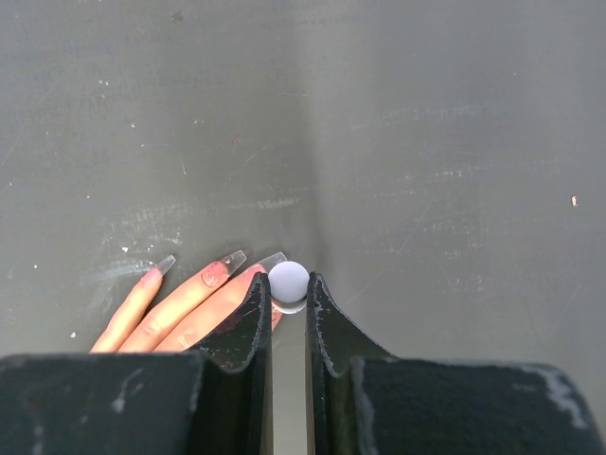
Operator: What is the distance between the camera and point (x=100, y=74) in centimeters?
Robot: around 18.0 cm
Operator: depth from camera for point (x=283, y=412)
In centimeters, please.
Robot: around 19.7 cm
Operator: Depth reading at point (x=499, y=325) in centimeters?
Robot: around 17.5 cm
Operator: I want to know how far point (x=500, y=309) is from the camera. In centimeters, please.
Robot: around 17.4 cm
